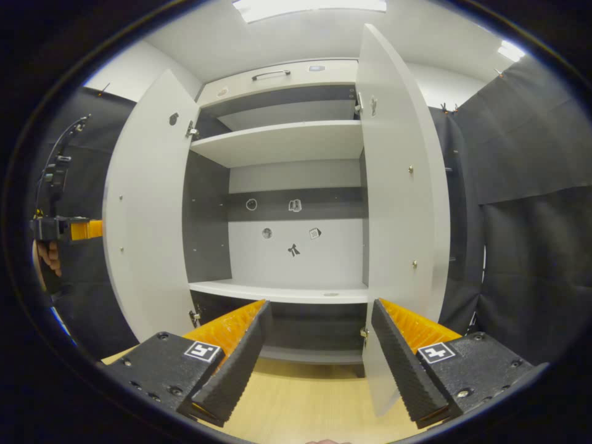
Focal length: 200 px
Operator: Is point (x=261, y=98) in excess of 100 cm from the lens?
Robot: no
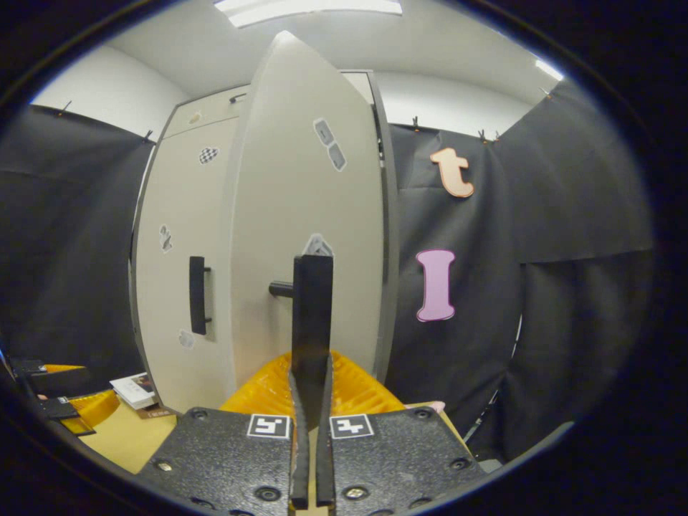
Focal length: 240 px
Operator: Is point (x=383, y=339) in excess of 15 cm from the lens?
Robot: yes
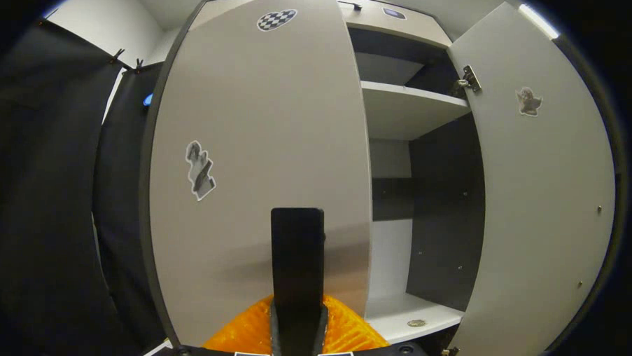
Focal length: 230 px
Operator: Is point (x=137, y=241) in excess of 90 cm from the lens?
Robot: no
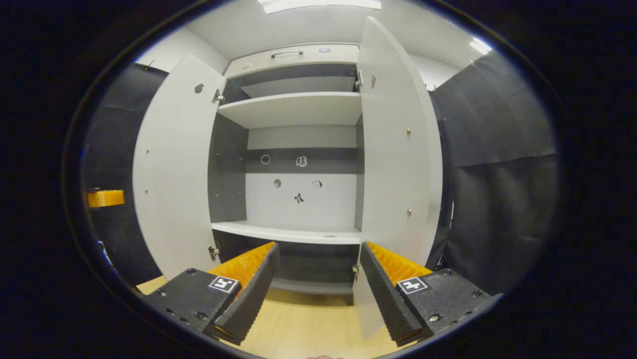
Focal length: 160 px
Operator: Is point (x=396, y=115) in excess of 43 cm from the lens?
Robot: no
